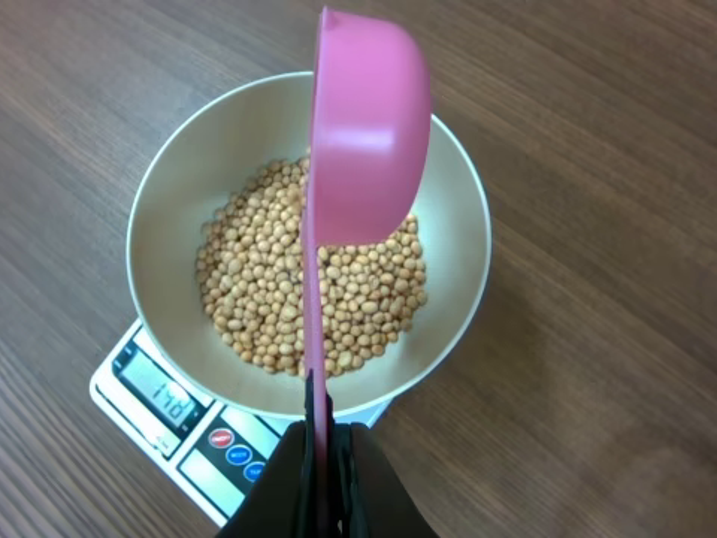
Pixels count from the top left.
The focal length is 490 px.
Measured in 3D, the distance from the surface at (465, 102) to the surface at (487, 465) is 24 centimeters.
The camera sees the surface at (517, 76) at a depth of 36 centimeters.
From the camera's viewpoint, the farther of the surface at (501, 23) and the surface at (487, 465) is the surface at (501, 23).
Between the surface at (465, 102) and the surface at (185, 298), the greater distance from the camera belongs to the surface at (465, 102).
From the viewpoint of this photo, the surface at (126, 33) is 38 centimeters away.
Along the camera's viewing axis, the surface at (292, 154) is 29 centimeters out.
